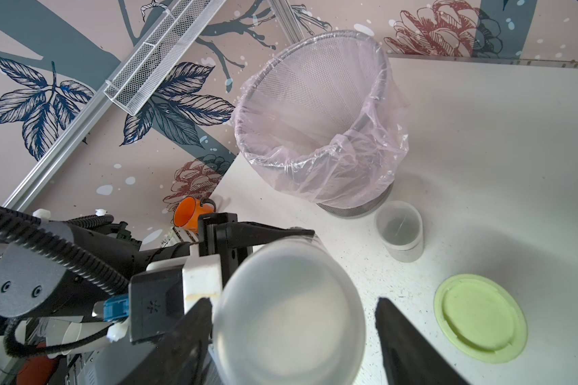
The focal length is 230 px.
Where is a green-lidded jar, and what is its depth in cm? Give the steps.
Position in the image: (480, 318)
Edge pixels: (454, 345), (507, 292)
Size in the image = sqrt((507 - 454)**2 + (345 - 292)**2) = 75 px
True size ~ 7.8 cm
Distance from the camera = focal length * true size / size in the image = 230 * 7.8 / 75 = 23.9 cm
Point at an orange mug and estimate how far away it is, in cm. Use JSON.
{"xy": [188, 218], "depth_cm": 66.5}
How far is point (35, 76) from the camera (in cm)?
47.1
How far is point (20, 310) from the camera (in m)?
0.142
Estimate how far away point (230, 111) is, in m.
0.793
